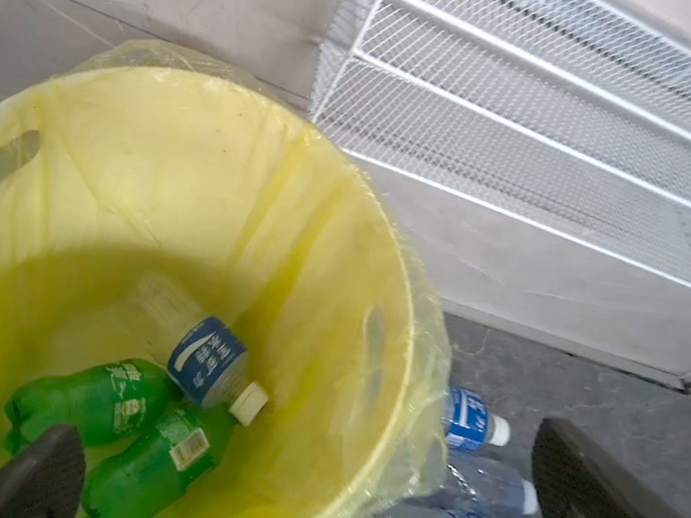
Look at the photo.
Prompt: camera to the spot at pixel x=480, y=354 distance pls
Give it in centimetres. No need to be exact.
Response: 71 centimetres

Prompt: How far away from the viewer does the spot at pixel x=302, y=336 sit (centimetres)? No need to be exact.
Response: 40 centimetres

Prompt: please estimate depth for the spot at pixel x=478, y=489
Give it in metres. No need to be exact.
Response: 0.55 metres

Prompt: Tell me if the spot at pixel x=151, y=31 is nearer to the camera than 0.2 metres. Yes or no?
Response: no

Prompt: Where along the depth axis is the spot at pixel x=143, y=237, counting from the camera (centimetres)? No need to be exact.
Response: 41 centimetres

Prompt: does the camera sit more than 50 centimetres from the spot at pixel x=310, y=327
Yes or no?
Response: no

